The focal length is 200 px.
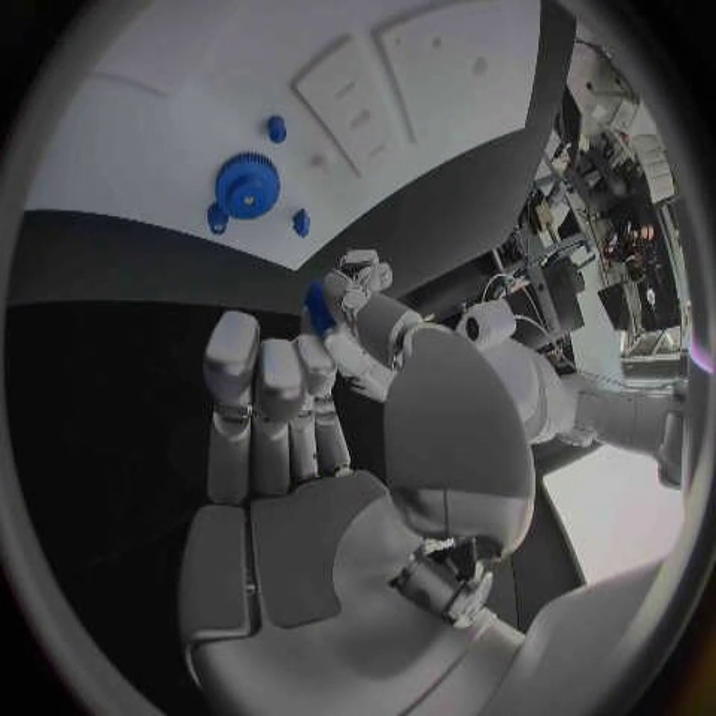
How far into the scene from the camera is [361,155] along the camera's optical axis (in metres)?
0.16

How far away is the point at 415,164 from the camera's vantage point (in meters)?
0.19

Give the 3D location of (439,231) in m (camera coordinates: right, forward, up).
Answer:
(0.181, 0.364, 0.208)

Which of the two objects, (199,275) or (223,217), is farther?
(199,275)

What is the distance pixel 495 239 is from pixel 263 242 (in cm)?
60.0

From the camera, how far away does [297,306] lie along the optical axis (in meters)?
0.48

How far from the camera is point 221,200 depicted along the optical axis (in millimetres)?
140

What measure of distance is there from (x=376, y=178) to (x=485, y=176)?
0.20 metres

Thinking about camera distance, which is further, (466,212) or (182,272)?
(466,212)

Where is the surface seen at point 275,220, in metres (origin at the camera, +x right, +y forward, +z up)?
(-0.092, 0.208, 0.131)

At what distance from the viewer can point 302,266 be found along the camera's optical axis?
1.081 feet

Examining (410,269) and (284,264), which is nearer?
(284,264)

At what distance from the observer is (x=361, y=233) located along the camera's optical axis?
11.94 inches

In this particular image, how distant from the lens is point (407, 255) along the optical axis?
1.412 feet

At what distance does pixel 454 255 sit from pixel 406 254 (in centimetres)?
19.3

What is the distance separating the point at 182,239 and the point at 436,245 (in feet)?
1.55

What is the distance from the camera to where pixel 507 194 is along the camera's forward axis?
275 millimetres

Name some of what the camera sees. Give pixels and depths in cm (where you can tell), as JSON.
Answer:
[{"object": "white task board", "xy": [179, 90]}, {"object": "blue gear", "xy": [246, 182], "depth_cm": 13.3}]
